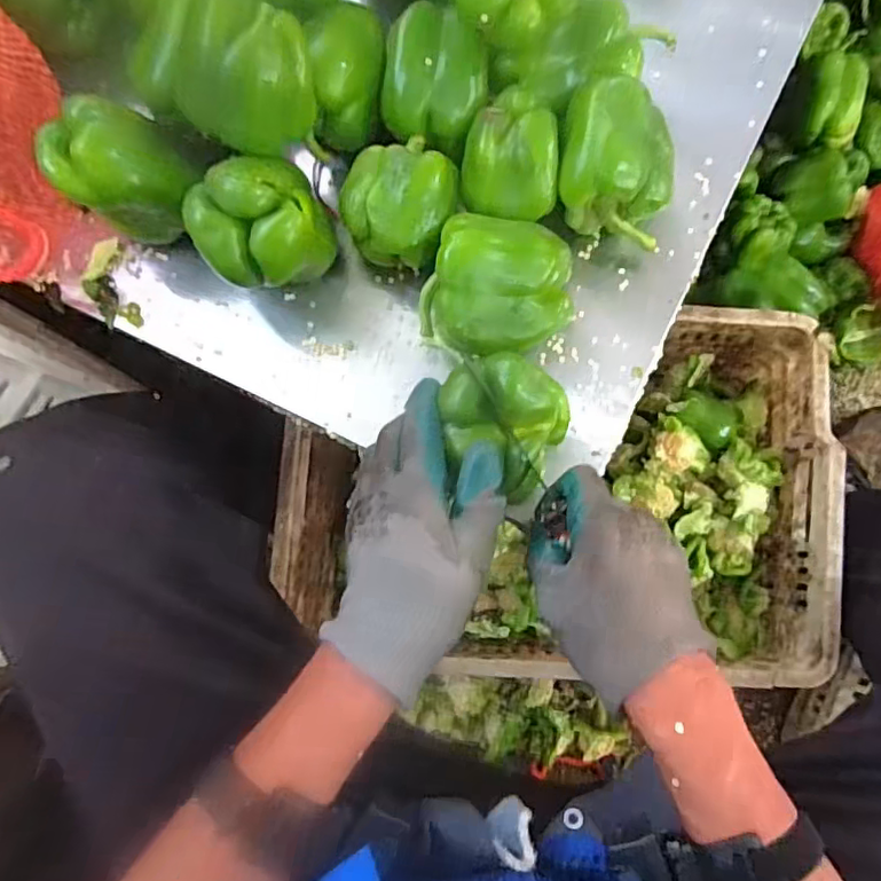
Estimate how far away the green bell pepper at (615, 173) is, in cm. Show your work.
Edges: (622, 74), (613, 236)
Real size ≈ 11.5 cm
Size in the image = √((622 − 613)² + (236 − 74)²) = 162 px
Focal length ≈ 660 px
Depth = focal length × real size ÷ size in the image = 660 × 11.5 ÷ 162 = 46.9 cm
